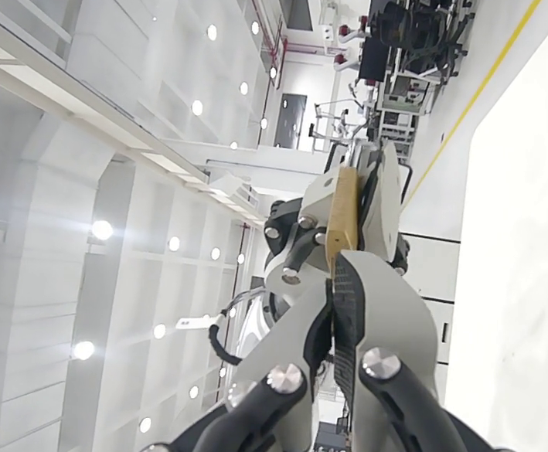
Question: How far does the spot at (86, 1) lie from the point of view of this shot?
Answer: 3.69 meters, roughly.

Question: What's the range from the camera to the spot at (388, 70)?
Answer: Somewhere near 4.88 meters.

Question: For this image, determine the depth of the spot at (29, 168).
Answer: 3.34 meters, roughly.

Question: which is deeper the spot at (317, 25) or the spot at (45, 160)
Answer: The spot at (317, 25) is more distant.

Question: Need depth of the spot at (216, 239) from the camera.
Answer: Roughly 6.31 meters.

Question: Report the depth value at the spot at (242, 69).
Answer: Roughly 6.22 meters from the viewpoint.

